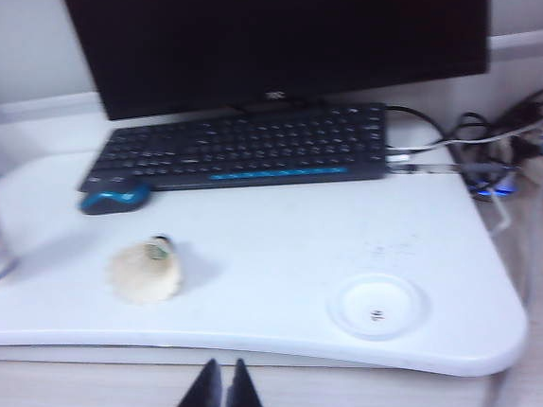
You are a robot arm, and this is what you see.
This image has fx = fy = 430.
Could you estimate how far the surface at column 527, row 183 is from the camera? Use a full sentence.
The camera sees the surface at column 527, row 183 at a depth of 22.5 inches.
Could you estimate how far the surface at column 526, row 83 is from the camera? Use a full sentence.
The camera sees the surface at column 526, row 83 at a depth of 25.2 inches.
Could you estimate how far the surface at column 319, row 60 is from the camera? Use a full sentence.
The camera sees the surface at column 319, row 60 at a depth of 22.4 inches.
Could you estimate how far the surface at column 379, row 201 is from the camera? Use a full sentence.
The camera sees the surface at column 379, row 201 at a depth of 19.1 inches.
Could you estimate how far the surface at column 180, row 48 is from the camera? Use a full sentence.
The camera sees the surface at column 180, row 48 at a depth of 23.4 inches.
Could you estimate how far the surface at column 473, row 264 is from the camera? Use a full sentence.
The camera sees the surface at column 473, row 264 at a depth of 14.7 inches.
Any idea how far the surface at column 526, row 83 is from the surface at column 527, row 183? Use a full sentence.
The distance of the surface at column 526, row 83 from the surface at column 527, row 183 is about 6.7 inches.
how far is it the surface at column 379, row 201 to the surface at column 180, row 48
Use a full sentence.
A string stretched from the surface at column 379, row 201 to the surface at column 180, row 48 would measure 13.5 inches.
